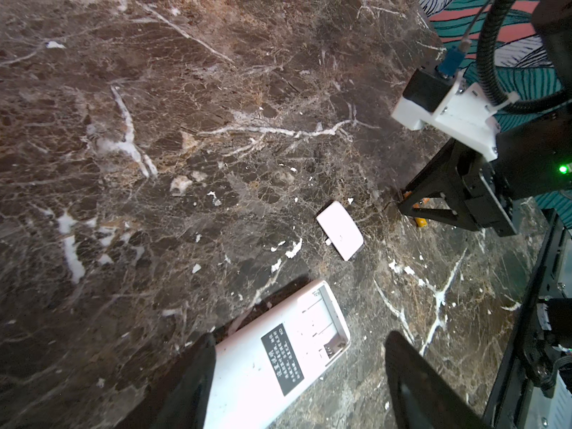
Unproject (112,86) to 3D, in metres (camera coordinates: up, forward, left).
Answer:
(0.089, 0.182, 0.128)

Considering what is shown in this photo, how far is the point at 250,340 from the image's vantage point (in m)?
0.16

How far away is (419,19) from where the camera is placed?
474 millimetres

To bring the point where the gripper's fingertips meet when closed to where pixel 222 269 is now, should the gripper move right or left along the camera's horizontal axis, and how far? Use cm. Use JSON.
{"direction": "left", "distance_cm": 5.0}

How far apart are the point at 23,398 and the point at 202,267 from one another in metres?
0.10

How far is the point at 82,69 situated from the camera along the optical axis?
177 mm

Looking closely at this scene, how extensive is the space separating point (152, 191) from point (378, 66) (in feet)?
1.16

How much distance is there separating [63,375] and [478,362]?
1.223 feet

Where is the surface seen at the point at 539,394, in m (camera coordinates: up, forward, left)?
(-0.214, 0.296, -0.323)

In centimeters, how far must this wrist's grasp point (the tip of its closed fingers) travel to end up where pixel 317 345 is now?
9.2

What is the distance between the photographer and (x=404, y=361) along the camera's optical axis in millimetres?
78

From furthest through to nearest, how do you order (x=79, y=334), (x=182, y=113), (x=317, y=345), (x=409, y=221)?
(x=409, y=221)
(x=182, y=113)
(x=317, y=345)
(x=79, y=334)

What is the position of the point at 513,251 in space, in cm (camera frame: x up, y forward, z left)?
(-5.7, 37.7, -37.3)

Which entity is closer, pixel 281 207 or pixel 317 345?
pixel 317 345

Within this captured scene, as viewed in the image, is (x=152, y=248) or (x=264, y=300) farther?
(x=264, y=300)

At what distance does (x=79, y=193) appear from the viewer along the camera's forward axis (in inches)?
6.17

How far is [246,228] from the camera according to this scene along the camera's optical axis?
197 millimetres

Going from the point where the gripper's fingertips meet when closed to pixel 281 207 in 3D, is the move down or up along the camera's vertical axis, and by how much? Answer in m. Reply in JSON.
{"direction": "up", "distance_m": 0.055}

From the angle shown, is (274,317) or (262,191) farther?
(262,191)

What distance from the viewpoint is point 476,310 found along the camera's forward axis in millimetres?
295

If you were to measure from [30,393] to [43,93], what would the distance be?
0.536ft

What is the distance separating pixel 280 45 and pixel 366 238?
22.4cm

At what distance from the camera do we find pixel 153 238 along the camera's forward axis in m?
0.17

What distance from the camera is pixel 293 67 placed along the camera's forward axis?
0.27 meters

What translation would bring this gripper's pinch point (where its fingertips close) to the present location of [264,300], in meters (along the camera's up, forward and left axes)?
(-0.013, 0.092, 0.020)

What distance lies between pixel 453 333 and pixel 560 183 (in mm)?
177

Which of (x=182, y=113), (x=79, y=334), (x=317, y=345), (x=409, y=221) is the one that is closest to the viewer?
(x=79, y=334)
